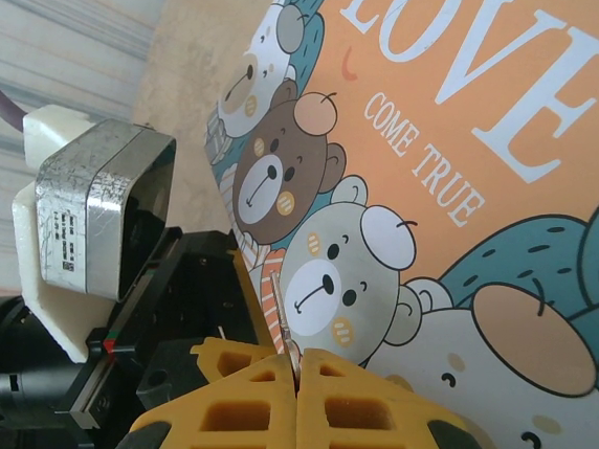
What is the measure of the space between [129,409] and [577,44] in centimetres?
15.8

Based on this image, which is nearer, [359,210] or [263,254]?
[359,210]

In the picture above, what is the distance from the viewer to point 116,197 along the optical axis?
10.3cm

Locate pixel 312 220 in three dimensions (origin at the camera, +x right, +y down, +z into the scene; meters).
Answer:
(0.004, -0.001, 0.114)

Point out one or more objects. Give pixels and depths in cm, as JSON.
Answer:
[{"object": "tin", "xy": [467, 133], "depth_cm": 8.4}]

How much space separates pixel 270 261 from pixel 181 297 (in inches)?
2.19

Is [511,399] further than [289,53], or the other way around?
[289,53]

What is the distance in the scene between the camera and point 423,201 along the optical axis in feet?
0.291

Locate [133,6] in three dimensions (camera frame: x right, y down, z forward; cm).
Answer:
(-23.7, -31.1, 58.1)

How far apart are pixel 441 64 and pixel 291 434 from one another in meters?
0.082

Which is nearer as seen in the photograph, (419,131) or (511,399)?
(511,399)

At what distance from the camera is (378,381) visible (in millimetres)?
77

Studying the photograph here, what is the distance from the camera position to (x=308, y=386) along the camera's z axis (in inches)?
2.94

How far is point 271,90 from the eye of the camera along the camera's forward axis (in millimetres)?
146

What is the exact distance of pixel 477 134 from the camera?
0.271 feet

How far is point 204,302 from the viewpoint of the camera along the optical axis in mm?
178

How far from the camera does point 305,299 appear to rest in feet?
0.365

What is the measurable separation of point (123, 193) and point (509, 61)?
0.093 m
